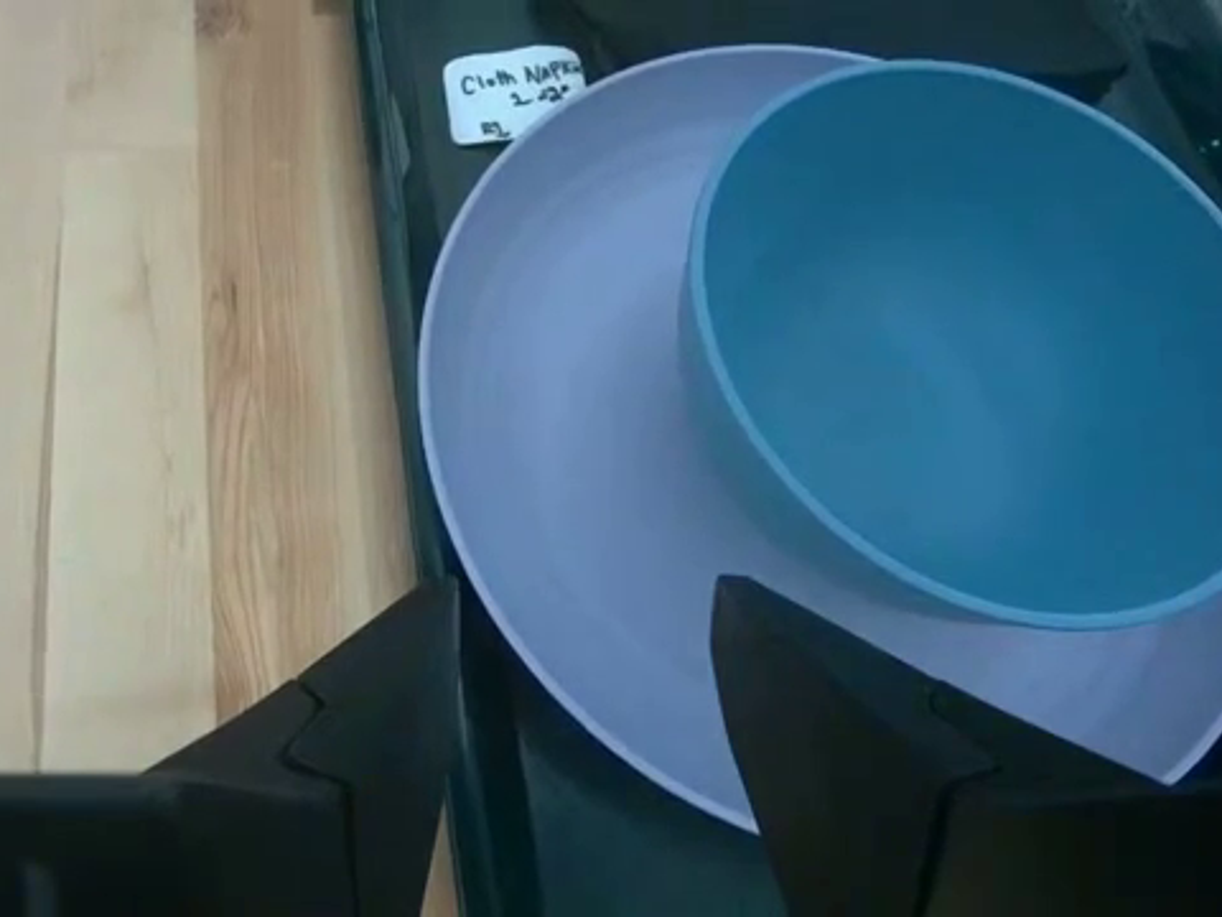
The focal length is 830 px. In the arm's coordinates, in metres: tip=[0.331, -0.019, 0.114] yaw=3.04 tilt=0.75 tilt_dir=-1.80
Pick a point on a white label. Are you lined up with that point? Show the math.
White label: pixel (510, 100)
Going straight down, the gripper lands at: (495, 703)
Gap right in the picture ≈ 0.003 m
Gap up in the picture ≈ 0.211 m
Picture right, in the arm's axes = (cos(yaw), sin(yaw)) = (cos(3.04), sin(3.04)) = (-0.995, 0.101)
Picture up, in the arm's axes = (-sin(yaw), cos(yaw)) = (-0.101, -0.995)
Move = gap right × picture right + gap up × picture up = 0.003 × (-0.995, 0.101) + 0.211 × (-0.101, -0.995) = (-0.024, -0.210) m
New position = tip + move = (0.331, -0.019) + (-0.024, -0.210) = (0.307, -0.229) m
Length of the move = √((-0.024)² + (-0.210)²) = 0.211 m
Lined up (within 0.02 m)? 0.211 ≥ 0.02, so no
